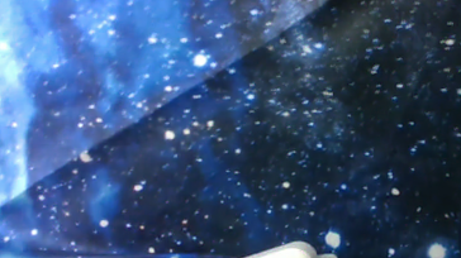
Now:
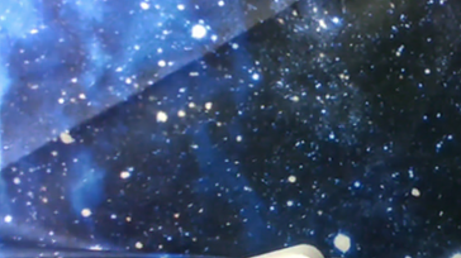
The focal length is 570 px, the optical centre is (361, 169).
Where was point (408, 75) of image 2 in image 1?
[383, 90]
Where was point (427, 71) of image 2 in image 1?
[399, 86]
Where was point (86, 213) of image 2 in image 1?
[104, 223]
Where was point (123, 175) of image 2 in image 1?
[136, 188]
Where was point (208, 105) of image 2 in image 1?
[210, 123]
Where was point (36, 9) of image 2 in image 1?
[58, 46]
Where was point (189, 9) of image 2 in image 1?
[191, 41]
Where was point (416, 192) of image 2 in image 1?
[395, 192]
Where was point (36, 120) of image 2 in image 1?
[58, 143]
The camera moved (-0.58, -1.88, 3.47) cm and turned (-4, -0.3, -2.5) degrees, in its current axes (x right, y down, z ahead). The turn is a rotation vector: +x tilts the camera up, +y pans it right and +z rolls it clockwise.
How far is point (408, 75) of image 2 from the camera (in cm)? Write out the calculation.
Same point in image 1: (383, 90)
Lens distortion: small
Without the rotation = (383, 90) rotated by (4, 0.3, 2.5) degrees = (391, 50)
Disparity in y = 50 − 75 = -25 px
Pixels from centre = 50 − 169 = -119 px
Depth = (focal length × move down − pixels from centre × move ahead) ÷ disparity = (570 × (-1.88) − (-119) × 3.47) ÷ (-25) = (-1071.6 − (-412.93)) ÷ (-25) = -658.67 ÷ (-25) = 26.3 cm
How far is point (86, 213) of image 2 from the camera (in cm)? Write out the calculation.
Same point in image 1: (104, 223)
Lens distortion: small
Without the rotation = (104, 223) rotated by (4, 0.3, 2.5) degrees = (107, 172)
Disparity in y = 172 − 213 = -41 px
Pixels from centre = 172 − 169 = 3 px
Depth = (focal length × move down − pixels from centre × move ahead) ÷ disparity = (570 × (-1.88) − 3 × 3.47) ÷ (-41) = (-1071.6 − 10.41) ÷ (-41) = -1082.01 ÷ (-41) = 26.4 cm
